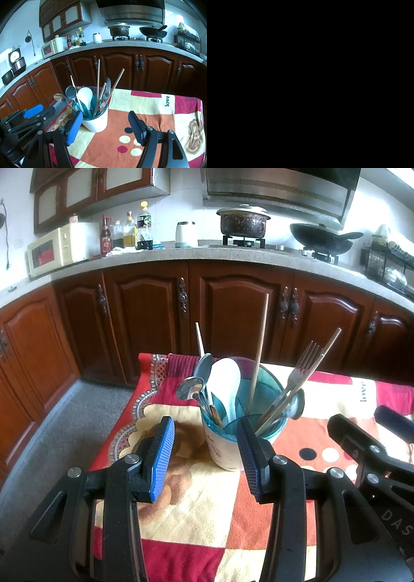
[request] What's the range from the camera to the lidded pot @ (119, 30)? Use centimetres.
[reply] around 63.1 cm
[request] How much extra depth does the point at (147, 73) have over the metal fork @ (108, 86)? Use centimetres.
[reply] around 44.3 cm
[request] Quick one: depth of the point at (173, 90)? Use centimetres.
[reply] around 61.4 cm
